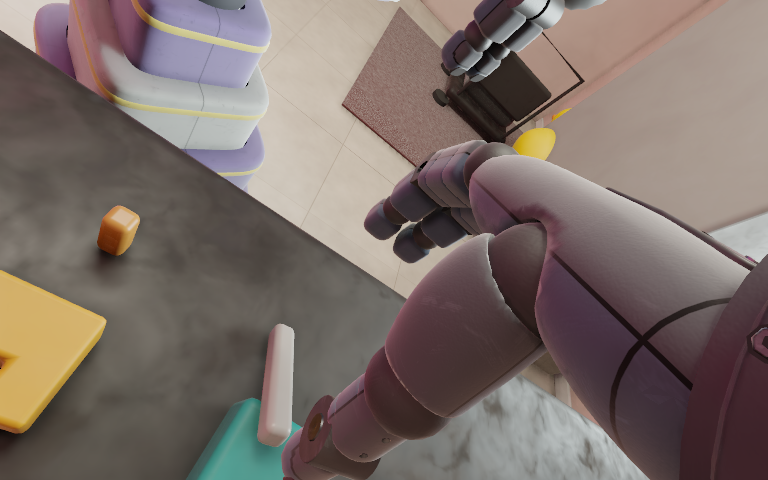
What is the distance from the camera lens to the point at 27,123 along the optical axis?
0.707 ft

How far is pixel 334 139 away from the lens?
1.692m

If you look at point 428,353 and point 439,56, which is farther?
point 439,56

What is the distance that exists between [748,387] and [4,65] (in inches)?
13.27

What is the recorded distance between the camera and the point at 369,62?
6.986ft

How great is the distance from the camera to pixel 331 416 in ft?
0.319

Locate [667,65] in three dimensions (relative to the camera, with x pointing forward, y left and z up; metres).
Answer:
(1.601, -1.206, 0.742)

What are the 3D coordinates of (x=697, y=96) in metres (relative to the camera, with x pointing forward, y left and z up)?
(1.385, -1.153, 0.528)

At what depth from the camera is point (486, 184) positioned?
0.095 m

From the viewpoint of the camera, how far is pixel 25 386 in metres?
0.150

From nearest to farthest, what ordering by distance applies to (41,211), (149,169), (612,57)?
1. (41,211)
2. (149,169)
3. (612,57)

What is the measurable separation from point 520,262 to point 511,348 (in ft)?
0.053

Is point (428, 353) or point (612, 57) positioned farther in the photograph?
point (612, 57)

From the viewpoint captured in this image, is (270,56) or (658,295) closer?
(658,295)

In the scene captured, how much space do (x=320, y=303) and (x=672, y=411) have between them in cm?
25.6

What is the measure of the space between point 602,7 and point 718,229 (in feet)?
8.390

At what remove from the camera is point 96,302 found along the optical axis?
0.657ft

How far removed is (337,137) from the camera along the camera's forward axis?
1.710 meters

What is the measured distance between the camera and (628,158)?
1.479m

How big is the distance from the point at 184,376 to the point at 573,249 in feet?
0.722

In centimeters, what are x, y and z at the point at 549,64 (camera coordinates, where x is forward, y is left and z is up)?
(321.3, -141.3, 149.8)

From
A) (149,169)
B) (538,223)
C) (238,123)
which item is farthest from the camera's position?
(238,123)

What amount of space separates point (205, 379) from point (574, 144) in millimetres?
1952
